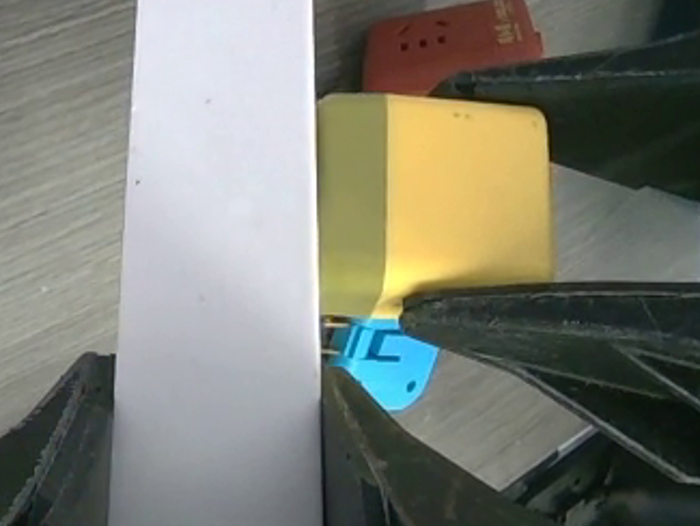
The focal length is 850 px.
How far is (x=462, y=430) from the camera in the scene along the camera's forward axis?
0.47m

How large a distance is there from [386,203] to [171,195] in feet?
0.15

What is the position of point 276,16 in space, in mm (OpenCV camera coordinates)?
(-13, -42, 144)

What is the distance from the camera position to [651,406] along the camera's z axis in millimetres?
185

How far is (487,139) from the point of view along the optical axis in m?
0.17

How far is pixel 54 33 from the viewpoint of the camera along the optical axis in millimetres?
246

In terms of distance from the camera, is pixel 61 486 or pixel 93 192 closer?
pixel 61 486

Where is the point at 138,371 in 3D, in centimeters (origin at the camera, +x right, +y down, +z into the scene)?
(-3.1, 1.6, 12.1)

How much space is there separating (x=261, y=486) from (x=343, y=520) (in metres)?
0.02

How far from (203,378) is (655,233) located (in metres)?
0.45

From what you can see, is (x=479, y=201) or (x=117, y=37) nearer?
(x=479, y=201)

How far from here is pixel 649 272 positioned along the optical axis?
540 millimetres

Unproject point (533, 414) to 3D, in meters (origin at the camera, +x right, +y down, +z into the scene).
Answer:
(0.105, 0.089, 0.513)

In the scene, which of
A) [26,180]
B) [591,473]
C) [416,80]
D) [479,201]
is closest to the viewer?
[479,201]

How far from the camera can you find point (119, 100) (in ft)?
0.88

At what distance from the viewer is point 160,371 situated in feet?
0.40

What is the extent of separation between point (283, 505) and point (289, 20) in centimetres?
8.0

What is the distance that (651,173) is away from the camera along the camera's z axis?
20.1cm

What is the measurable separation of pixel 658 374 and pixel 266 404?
80 millimetres

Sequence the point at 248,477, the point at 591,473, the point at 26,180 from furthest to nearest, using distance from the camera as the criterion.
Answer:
the point at 591,473 → the point at 26,180 → the point at 248,477

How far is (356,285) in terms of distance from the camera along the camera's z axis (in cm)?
15.8

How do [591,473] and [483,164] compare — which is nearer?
[483,164]

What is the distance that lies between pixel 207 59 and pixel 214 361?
5.1 centimetres
